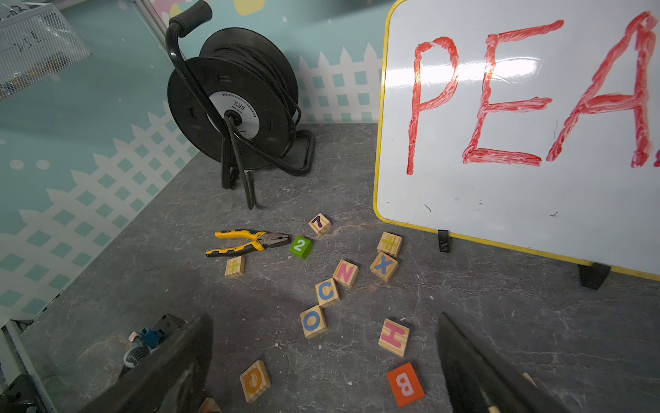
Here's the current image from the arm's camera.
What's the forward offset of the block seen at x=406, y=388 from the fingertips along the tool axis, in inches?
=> 3.1 inches
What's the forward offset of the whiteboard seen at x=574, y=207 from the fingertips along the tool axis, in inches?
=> 6.6 inches
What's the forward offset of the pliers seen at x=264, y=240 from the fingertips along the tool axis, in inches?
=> 11.6 inches
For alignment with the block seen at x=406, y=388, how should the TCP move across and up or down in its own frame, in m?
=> right: 0.089 metres and down: 0.195 metres
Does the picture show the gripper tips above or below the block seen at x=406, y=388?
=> above
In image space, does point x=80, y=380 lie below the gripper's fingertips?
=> yes
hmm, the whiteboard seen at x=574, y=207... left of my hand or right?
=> right
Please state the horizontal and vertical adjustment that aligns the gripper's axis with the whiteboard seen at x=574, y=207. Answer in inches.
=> right: 11.0 inches and down: 1.4 inches
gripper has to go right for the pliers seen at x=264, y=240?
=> no
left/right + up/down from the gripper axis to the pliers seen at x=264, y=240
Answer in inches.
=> left: 4.6 inches and down: 6.7 inches
